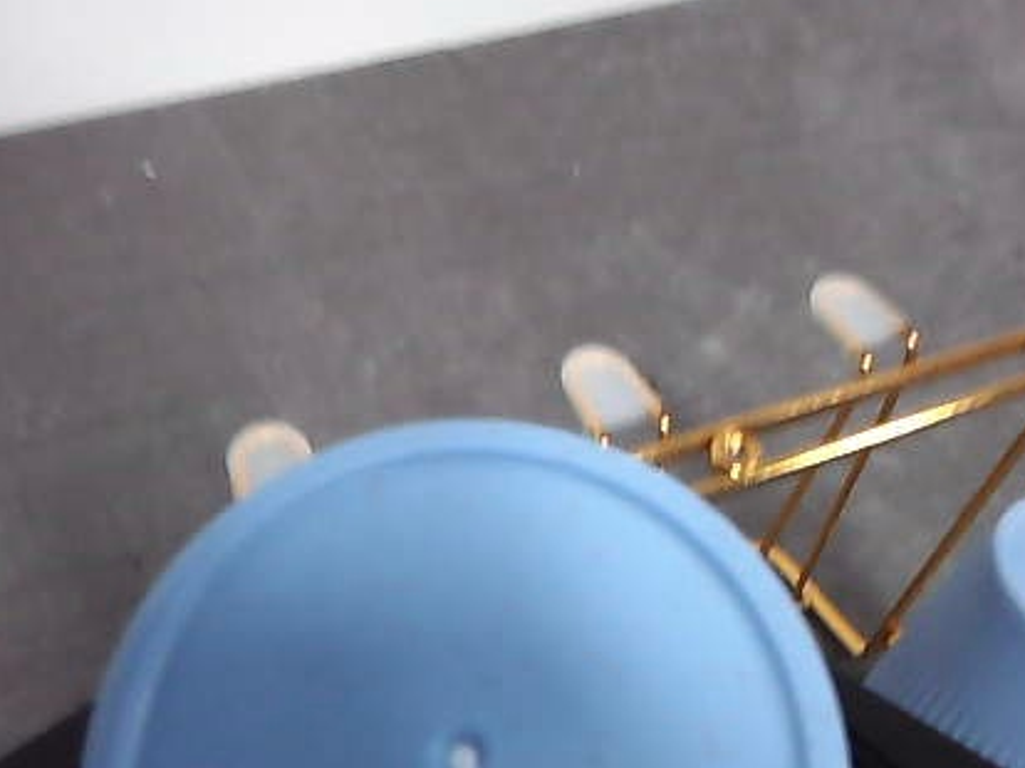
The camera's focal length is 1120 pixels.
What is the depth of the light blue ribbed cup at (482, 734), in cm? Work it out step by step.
Real size ≈ 5.7 cm
Opposite edges: (90, 734), (843, 734)
Apparent size = 843 - 90 = 753 px
Depth = focal length * real size / apparent size = 1120 * 5.7 / 753 = 8.5 cm
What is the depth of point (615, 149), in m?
0.600
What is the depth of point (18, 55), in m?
0.546
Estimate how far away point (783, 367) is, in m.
0.498
